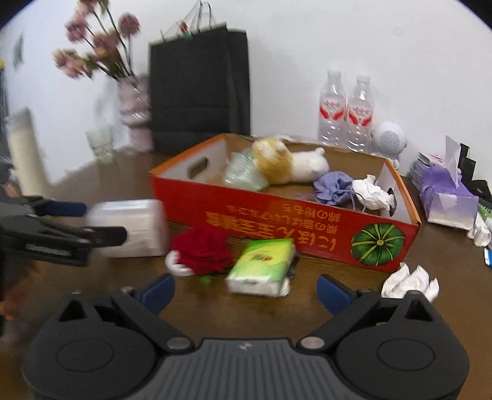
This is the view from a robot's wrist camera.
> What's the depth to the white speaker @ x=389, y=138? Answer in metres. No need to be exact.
0.40 metres
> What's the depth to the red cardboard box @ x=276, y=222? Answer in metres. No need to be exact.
0.24 metres
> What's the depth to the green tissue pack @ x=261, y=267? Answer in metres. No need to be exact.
0.20 metres
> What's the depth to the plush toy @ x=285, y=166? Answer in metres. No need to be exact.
0.35 metres
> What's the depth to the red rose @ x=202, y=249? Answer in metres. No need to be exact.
0.22 metres
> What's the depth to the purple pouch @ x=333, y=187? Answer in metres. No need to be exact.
0.31 metres
